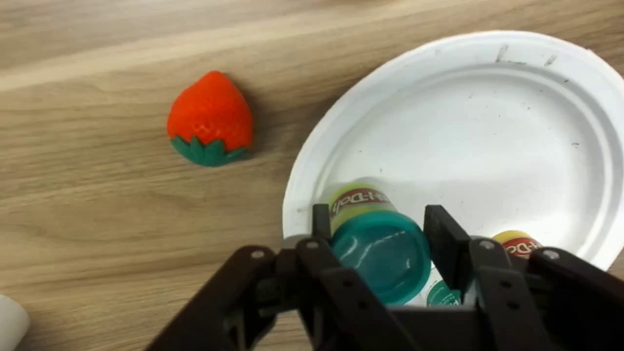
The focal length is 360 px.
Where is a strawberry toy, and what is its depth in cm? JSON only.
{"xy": [208, 123], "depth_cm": 16.8}
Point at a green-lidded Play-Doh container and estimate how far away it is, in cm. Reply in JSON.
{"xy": [380, 245], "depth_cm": 15.8}
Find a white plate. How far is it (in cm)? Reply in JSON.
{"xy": [479, 123], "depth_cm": 21.0}
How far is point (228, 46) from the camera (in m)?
0.194
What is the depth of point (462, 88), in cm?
19.2
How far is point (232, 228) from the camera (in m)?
0.240
